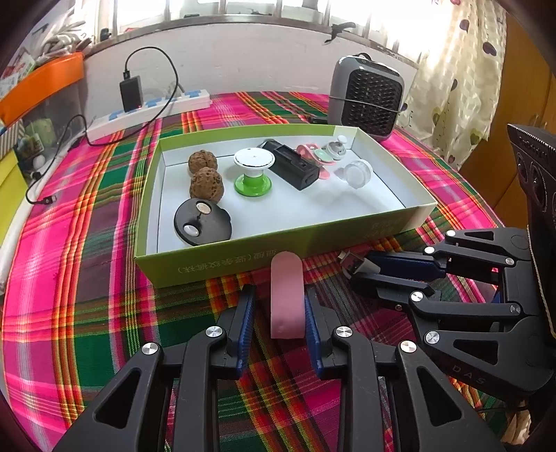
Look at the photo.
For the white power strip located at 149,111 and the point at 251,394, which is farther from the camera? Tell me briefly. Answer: Farther: the white power strip located at 149,111
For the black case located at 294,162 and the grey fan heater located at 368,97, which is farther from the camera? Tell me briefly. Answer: Farther: the grey fan heater
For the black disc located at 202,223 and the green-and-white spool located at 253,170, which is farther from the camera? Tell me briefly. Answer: Farther: the green-and-white spool
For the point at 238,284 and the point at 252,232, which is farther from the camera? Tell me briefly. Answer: Farther: the point at 252,232
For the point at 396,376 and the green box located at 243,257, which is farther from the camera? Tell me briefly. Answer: Farther: the green box located at 243,257
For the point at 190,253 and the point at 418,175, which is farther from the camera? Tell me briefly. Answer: Farther: the point at 418,175
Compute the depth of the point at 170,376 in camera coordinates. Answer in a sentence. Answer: I'd estimate 62 mm.
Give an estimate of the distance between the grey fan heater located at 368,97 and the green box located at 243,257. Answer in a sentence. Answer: I get 283 mm.
